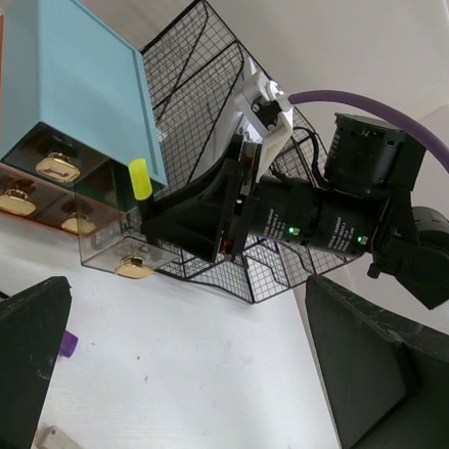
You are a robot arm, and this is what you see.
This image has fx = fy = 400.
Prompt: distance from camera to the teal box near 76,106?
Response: I'd estimate 0.384 meters.

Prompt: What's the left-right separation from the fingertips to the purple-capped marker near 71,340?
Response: Looks like 0.131 meters to the left.

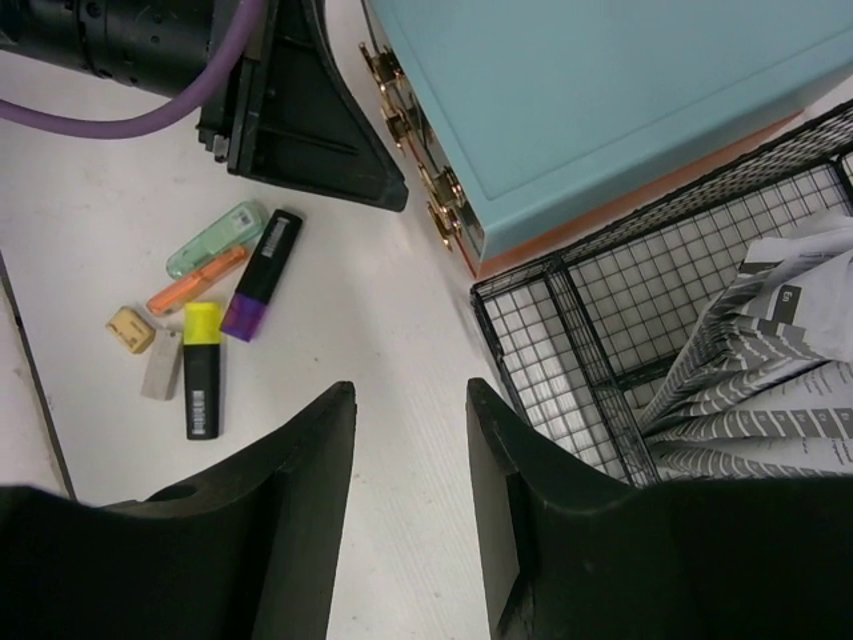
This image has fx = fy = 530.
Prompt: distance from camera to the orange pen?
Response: I'd estimate 0.397 meters.

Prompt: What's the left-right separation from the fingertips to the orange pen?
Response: Looks like 0.165 meters to the left.

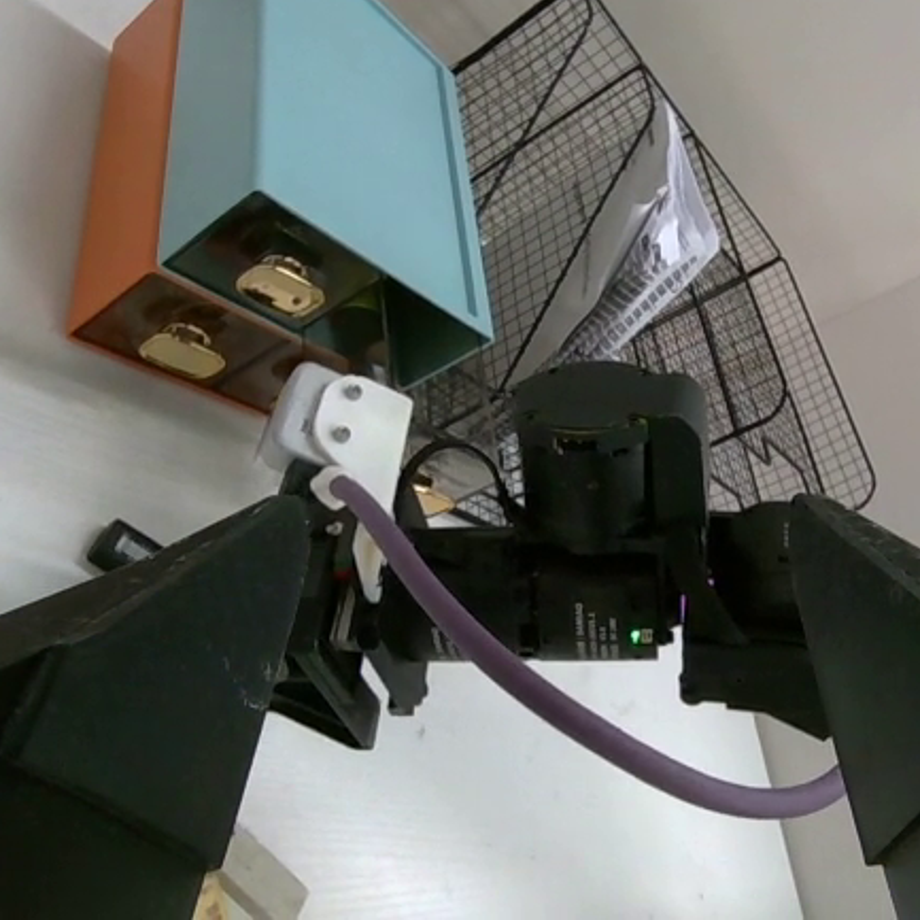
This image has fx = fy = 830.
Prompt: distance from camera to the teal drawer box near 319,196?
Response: I'd estimate 0.383 meters.

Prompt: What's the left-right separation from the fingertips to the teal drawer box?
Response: Looks like 0.110 meters to the left.

